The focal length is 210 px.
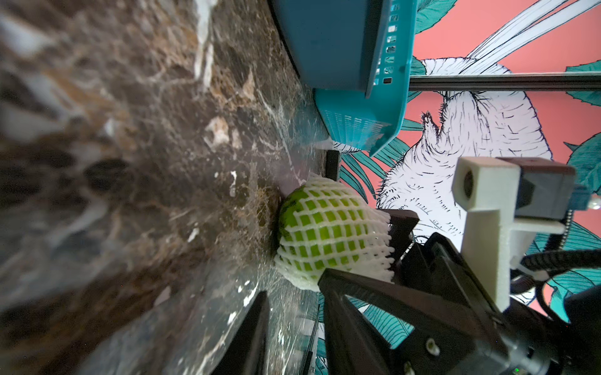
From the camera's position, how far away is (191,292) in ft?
0.27

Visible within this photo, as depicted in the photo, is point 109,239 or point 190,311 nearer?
point 109,239

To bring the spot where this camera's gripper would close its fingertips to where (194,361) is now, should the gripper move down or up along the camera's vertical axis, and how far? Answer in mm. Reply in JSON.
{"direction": "down", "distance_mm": 20}

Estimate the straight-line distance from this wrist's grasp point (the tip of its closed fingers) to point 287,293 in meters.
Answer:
0.16

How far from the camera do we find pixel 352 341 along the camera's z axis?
6.5 cm

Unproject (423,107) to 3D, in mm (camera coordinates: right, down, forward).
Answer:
(434, -234, 710)

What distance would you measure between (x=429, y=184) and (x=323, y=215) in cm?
66.5

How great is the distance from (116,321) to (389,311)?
12.3 centimetres

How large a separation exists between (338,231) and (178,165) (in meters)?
0.11

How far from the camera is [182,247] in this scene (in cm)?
7.5

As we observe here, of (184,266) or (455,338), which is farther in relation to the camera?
(455,338)

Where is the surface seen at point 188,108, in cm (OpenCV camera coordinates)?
(-3.6, -2.3, 7.2)

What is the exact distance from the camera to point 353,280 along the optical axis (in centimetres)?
12.8

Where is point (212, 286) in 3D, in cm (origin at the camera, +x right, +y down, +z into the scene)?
(-3.7, 4.4, 9.5)

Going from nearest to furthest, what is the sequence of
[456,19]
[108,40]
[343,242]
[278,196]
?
[108,40] → [343,242] → [278,196] → [456,19]

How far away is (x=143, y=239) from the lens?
6.0 cm

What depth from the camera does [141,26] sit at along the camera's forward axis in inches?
2.12

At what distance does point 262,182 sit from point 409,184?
676 millimetres

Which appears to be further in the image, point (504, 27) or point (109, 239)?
point (504, 27)

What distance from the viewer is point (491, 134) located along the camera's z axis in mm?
653

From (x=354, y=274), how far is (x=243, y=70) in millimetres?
126

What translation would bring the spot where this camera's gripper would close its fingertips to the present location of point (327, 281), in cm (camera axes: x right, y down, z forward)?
(2.0, 0.9, 3.9)

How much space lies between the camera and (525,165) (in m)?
0.12

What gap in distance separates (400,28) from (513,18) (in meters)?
0.51

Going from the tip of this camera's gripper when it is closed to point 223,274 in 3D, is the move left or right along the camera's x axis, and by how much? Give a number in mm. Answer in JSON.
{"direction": "left", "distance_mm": 35}

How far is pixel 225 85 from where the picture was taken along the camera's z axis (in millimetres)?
91

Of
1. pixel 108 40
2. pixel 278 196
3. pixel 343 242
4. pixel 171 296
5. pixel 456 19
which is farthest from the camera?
pixel 456 19
